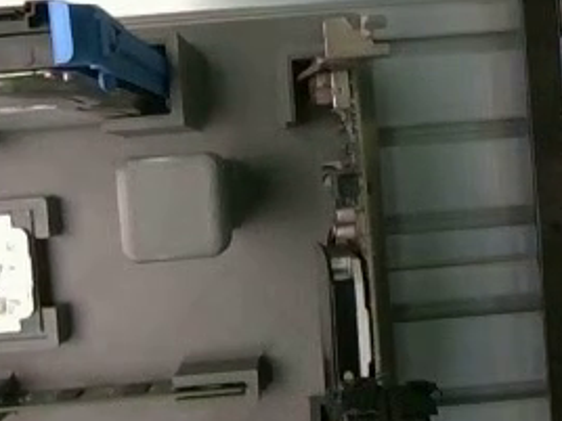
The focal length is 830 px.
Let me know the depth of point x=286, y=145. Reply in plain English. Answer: It's about 0.366 m away.
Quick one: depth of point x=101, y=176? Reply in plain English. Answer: The camera is 0.370 m from point x=101, y=176.
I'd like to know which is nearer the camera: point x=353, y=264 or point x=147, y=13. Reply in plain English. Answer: The closer one is point x=353, y=264.
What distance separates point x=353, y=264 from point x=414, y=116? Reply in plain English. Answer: 0.102 m or so.
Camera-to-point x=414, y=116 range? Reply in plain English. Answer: 0.368 m.
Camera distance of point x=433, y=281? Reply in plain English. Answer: The camera is 0.372 m from point x=433, y=281.
